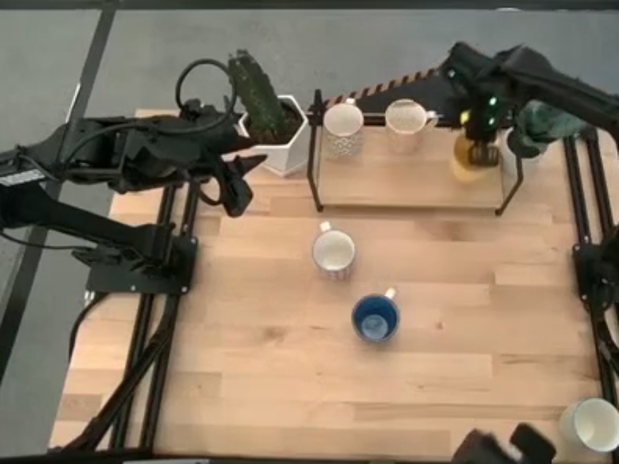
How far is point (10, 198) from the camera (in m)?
0.728
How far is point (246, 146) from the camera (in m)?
0.774
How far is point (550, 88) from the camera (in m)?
0.735
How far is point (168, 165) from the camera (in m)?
0.588
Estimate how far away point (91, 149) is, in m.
0.586
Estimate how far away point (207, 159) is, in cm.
66.8
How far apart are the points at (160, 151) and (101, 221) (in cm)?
37.3
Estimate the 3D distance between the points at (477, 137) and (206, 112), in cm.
49.5
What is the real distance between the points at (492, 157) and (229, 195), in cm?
47.4
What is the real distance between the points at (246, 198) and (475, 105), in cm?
44.6
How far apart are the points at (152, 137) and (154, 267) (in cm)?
43.2
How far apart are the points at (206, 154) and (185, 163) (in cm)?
2.8
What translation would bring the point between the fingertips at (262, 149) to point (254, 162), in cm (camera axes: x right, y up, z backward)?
-0.4, -2.2, 3.5
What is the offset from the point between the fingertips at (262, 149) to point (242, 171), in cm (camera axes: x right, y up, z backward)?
-1.2, -3.9, 7.4
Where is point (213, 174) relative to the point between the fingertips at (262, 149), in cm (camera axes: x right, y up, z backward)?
-5.2, -4.3, 7.5
